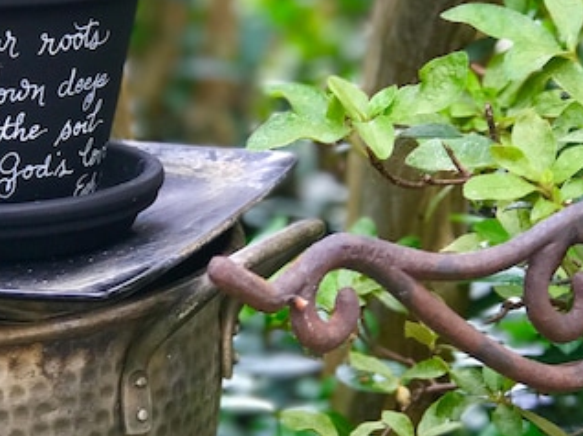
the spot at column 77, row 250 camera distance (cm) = 121.1
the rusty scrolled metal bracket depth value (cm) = 106.7
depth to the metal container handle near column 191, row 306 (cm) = 117.5
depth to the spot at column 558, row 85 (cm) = 126.0
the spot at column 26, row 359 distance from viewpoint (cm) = 117.9
